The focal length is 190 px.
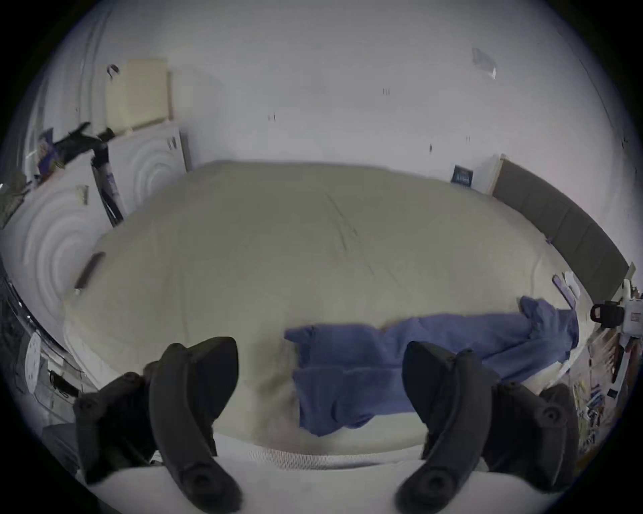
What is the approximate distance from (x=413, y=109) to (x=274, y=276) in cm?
117.1

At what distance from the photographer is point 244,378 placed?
0.191m

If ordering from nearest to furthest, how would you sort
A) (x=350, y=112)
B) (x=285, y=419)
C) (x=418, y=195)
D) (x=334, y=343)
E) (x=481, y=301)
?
(x=285, y=419)
(x=334, y=343)
(x=481, y=301)
(x=418, y=195)
(x=350, y=112)

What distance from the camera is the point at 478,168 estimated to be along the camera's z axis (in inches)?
36.96

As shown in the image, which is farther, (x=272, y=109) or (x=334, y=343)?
(x=272, y=109)

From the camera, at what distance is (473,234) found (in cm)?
48.7

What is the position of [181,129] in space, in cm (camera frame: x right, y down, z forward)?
(-96.9, -88.8, 86.1)

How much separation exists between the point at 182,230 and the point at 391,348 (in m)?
0.541

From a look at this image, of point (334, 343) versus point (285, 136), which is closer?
point (334, 343)

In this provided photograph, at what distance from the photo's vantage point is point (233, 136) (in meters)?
0.942

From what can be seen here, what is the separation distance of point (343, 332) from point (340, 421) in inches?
4.57

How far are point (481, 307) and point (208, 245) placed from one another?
1.934 feet

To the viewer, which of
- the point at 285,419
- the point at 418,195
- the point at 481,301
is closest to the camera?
the point at 285,419

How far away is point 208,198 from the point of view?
56.6cm

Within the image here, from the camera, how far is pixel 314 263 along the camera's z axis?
1.152 feet

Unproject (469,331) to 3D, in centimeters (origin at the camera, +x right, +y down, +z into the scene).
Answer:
(24.8, 12.4, 24.2)

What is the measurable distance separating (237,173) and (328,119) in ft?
1.903

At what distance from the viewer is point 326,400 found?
175mm

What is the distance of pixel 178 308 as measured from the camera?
25.1 centimetres

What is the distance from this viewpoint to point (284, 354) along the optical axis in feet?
0.727

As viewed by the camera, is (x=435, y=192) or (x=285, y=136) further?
(x=285, y=136)

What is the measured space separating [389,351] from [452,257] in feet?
1.008

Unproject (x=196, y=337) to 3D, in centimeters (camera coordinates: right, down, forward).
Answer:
(-18.1, 11.5, 22.1)
